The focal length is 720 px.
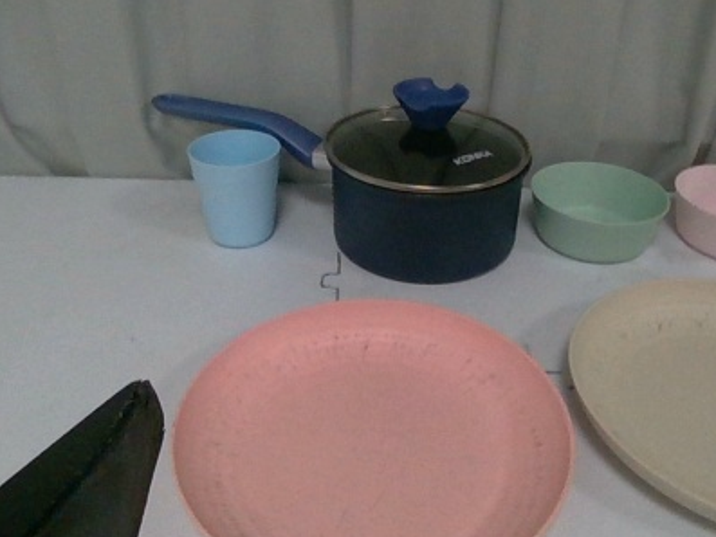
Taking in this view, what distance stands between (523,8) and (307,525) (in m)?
0.441

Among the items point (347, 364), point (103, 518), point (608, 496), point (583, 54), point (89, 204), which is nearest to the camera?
point (103, 518)

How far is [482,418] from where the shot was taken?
452mm

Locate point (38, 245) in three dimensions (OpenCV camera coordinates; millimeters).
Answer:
(-275, -20, 624)

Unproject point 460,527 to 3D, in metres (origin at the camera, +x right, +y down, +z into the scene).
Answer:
(0.055, 0.138, 0.388)

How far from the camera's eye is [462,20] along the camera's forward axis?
1.993ft

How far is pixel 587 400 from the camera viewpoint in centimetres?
44.2

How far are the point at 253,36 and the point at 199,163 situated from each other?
13.0 centimetres

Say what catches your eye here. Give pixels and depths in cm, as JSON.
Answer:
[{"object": "pink plate", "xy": [376, 449], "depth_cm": 43.2}]

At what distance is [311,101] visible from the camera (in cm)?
65.7

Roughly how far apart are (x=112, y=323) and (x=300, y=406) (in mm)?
172

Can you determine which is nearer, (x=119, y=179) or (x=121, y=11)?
(x=121, y=11)

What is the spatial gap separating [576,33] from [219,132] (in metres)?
0.320

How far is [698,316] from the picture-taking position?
0.529 metres

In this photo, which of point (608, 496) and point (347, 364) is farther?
point (347, 364)

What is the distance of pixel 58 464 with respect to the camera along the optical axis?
82 millimetres

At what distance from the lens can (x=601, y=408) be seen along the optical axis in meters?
0.453

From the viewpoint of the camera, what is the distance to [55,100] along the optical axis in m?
0.668
